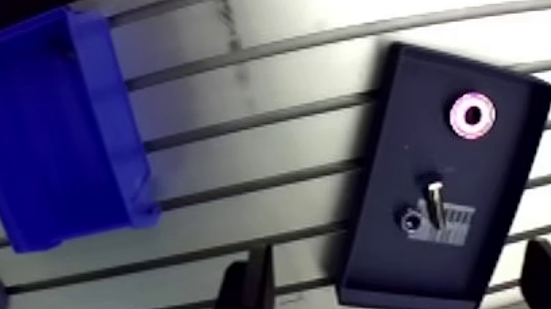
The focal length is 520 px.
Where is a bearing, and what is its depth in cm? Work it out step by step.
Position in the image: (470, 114)
Edge pixels: (461, 137), (482, 94)
Size in pixels = √((482 - 461)² + (137 - 94)²) = 48 px
Actual size ≈ 3.6 cm
Depth = focal length × actual size / size in pixels = 520 × 3.6 / 48 = 39.0 cm
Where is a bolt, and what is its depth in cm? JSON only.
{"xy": [431, 193], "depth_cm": 39.4}
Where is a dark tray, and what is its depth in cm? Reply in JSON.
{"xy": [413, 290], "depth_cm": 43.4}
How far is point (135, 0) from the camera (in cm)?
33.8
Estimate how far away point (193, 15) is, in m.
0.35
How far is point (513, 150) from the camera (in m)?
0.39
